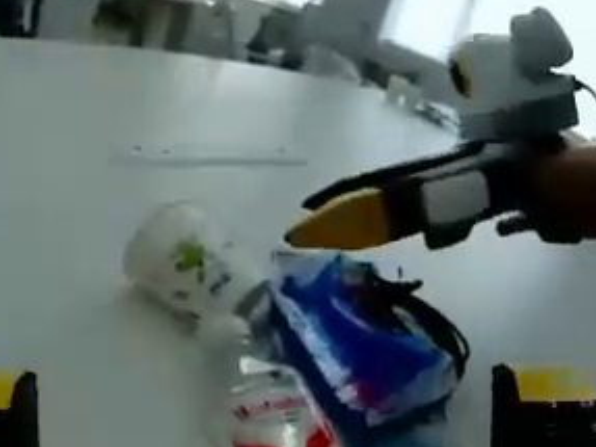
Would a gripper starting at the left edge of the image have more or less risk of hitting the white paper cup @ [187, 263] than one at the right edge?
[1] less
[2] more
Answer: [2] more
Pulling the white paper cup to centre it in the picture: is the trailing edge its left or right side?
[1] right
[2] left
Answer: [2] left
